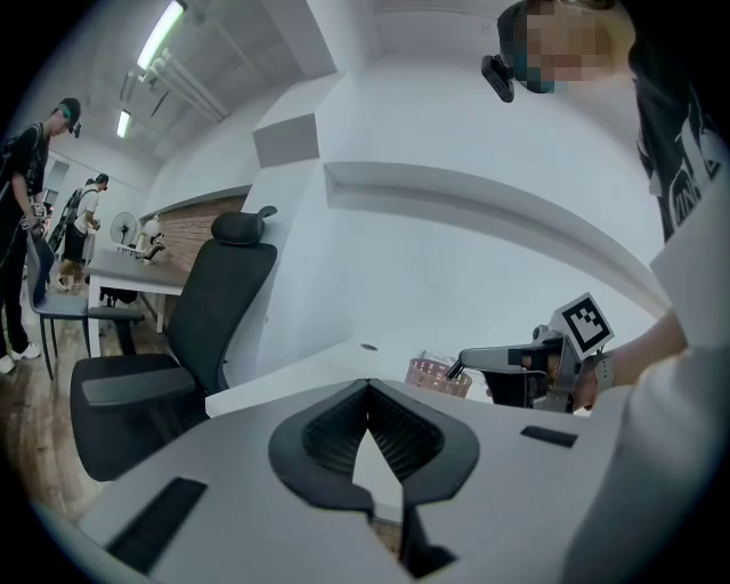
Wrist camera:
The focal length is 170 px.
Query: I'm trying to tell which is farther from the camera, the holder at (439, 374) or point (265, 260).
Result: That's point (265, 260).
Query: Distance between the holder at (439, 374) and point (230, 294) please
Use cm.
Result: Roughly 58.8 cm.
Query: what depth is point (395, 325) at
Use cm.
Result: Depth: 69.3 cm.
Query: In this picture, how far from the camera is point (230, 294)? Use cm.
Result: The depth is 45.8 cm.
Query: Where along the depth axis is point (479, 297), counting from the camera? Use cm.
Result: Point (479, 297) sits about 62.5 cm away.
